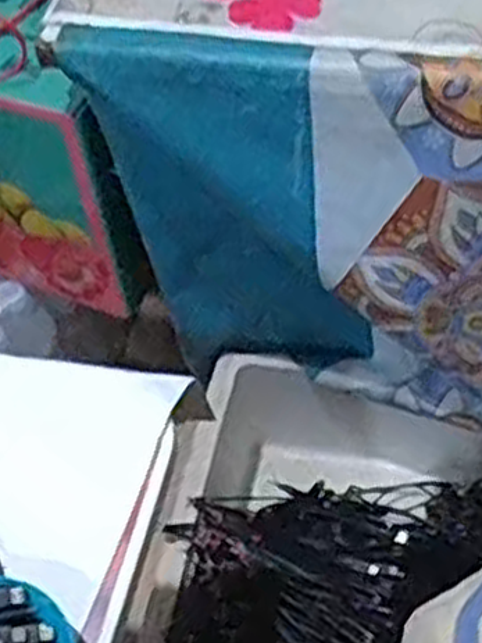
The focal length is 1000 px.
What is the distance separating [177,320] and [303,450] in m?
0.231

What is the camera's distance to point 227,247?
0.851 meters

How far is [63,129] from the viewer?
80.9 centimetres

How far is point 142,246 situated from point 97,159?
0.095m

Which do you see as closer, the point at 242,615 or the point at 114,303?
the point at 242,615

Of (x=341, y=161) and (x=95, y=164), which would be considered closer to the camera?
(x=341, y=161)

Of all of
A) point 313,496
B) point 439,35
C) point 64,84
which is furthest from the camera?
point 313,496

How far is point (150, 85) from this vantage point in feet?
2.382

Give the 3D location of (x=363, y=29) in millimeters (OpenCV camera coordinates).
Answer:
(85, -198, 713)

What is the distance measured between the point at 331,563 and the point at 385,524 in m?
0.107

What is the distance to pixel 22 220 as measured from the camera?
0.921 metres

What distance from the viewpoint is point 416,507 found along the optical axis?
997 mm

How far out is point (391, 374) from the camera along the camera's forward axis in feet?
3.067

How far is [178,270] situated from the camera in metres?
0.894

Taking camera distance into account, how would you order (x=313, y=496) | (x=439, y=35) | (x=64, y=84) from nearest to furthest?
(x=439, y=35), (x=64, y=84), (x=313, y=496)

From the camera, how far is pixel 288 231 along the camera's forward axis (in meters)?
0.805

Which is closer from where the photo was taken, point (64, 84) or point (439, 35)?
point (439, 35)

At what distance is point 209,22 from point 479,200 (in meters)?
0.228

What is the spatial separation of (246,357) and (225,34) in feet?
1.156

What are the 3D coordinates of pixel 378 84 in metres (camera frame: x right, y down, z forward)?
(0.092, -0.156, 0.683)

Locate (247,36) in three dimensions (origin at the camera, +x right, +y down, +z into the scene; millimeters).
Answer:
(5, -191, 706)

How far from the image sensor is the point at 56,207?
88.9cm

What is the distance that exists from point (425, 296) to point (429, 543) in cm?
21.3
